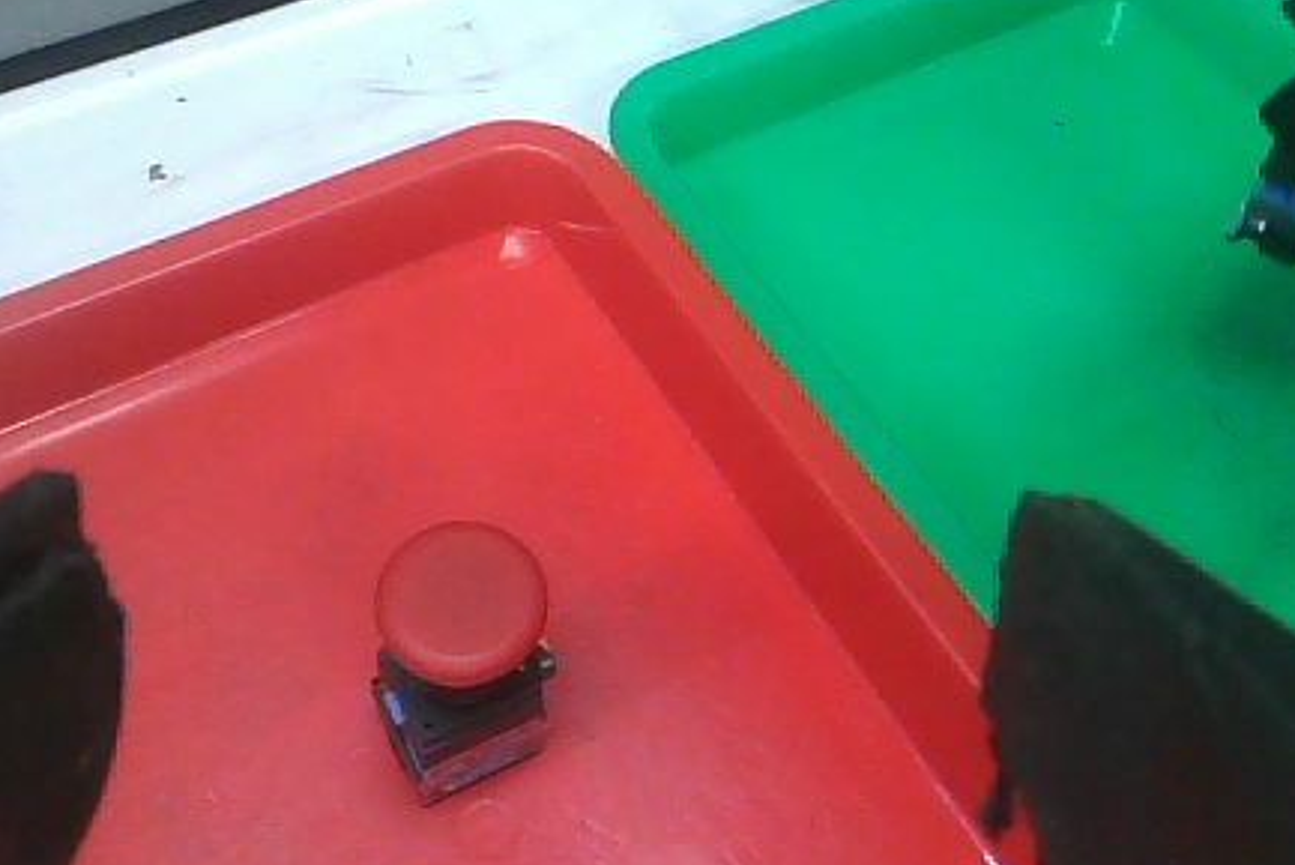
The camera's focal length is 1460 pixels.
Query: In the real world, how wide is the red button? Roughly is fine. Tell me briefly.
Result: My estimate is 37 mm.
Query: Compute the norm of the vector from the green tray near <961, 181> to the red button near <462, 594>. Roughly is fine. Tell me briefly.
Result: approx 267 mm
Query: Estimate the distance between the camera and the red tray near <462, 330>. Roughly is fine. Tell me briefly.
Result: Somewhere near 459 mm.
